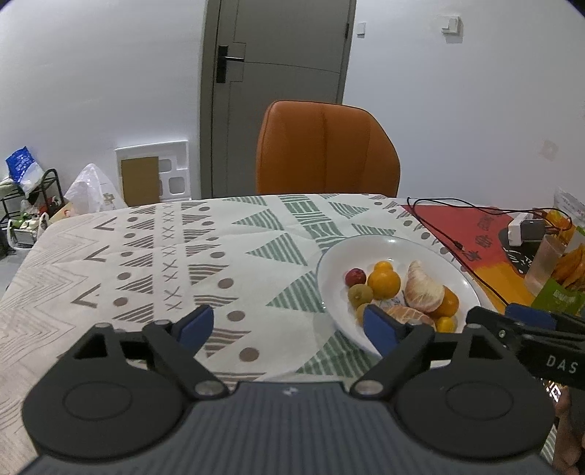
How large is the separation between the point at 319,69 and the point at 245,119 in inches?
22.18

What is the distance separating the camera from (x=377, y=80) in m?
1.22

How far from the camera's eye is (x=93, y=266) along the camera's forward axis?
295mm

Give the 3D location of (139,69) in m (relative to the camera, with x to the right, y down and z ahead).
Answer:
(-0.844, -0.976, 1.113)

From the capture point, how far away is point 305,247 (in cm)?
37.7

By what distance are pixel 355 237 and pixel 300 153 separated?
0.44 m

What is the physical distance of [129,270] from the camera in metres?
0.30

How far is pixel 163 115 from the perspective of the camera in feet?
4.34

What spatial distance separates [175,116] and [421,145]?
1315 mm

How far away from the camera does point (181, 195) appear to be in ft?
5.25

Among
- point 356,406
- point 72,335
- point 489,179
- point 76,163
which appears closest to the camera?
point 356,406

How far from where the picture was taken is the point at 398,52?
1009mm

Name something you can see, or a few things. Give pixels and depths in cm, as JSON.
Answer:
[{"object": "tablecloth", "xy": [154, 256], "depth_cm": 32.7}, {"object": "plate", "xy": [329, 263], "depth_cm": 31.0}, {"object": "chair", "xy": [325, 146], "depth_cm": 77.0}]

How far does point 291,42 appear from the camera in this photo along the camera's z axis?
128.1 cm

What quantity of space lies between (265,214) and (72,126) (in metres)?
1.58

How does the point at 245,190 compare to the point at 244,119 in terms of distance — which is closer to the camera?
the point at 244,119

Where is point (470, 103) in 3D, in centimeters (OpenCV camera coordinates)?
(66.2, -51.3, 73.3)
